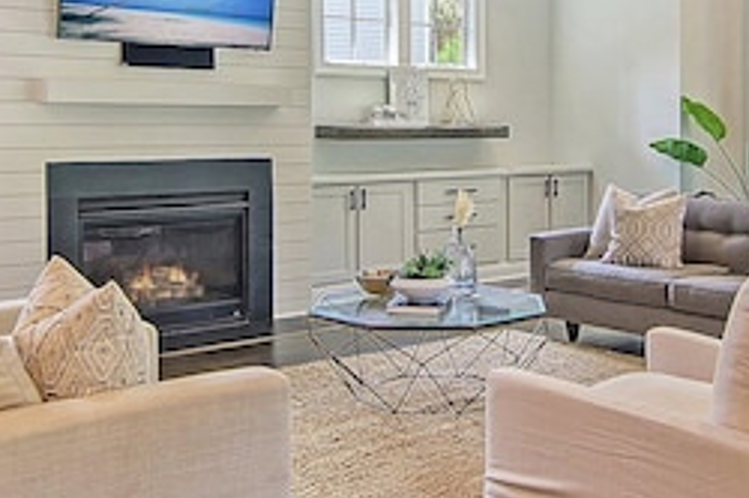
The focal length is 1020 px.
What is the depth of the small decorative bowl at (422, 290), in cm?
458.2
